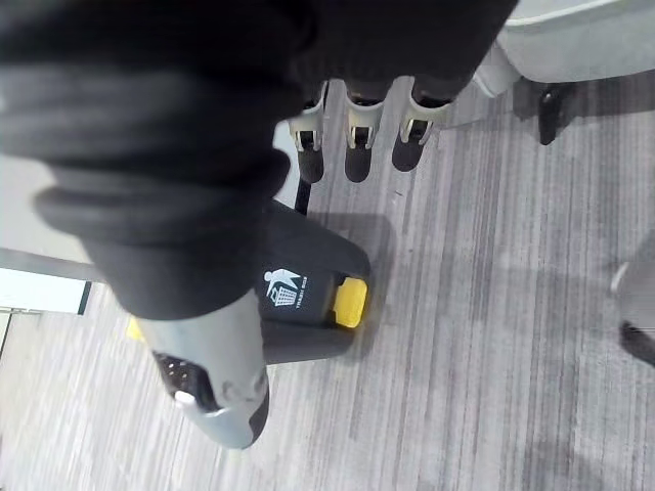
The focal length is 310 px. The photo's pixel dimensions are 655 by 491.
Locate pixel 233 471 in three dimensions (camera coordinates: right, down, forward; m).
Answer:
(-0.268, 0.679, 0.977)

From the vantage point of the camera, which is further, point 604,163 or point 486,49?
point 604,163

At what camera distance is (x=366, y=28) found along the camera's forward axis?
0.179ft

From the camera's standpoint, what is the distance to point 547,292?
0.556 meters

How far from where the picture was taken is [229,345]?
0.062 m

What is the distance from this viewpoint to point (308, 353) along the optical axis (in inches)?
27.39

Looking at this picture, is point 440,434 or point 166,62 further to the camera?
point 440,434

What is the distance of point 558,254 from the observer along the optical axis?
1.834 ft

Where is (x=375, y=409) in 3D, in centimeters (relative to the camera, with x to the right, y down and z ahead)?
(12.9, 35.5, 71.5)

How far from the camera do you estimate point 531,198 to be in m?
0.609

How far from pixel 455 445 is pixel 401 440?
0.113 m

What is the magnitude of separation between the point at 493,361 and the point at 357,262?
1.194ft

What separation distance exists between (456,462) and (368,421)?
0.198 meters

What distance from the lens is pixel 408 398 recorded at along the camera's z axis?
0.671 meters

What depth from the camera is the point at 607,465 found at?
0.447 meters

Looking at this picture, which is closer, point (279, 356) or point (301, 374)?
point (279, 356)

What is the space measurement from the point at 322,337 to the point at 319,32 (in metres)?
0.705

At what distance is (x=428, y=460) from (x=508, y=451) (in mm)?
152

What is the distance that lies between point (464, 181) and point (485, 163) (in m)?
0.055

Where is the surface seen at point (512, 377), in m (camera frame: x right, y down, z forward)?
(0.347, 0.220, 0.558)

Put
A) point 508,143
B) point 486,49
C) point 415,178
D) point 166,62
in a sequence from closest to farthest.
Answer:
1. point 166,62
2. point 486,49
3. point 508,143
4. point 415,178

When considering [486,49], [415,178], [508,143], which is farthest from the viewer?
[415,178]

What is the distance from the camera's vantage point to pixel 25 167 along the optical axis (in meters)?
0.570
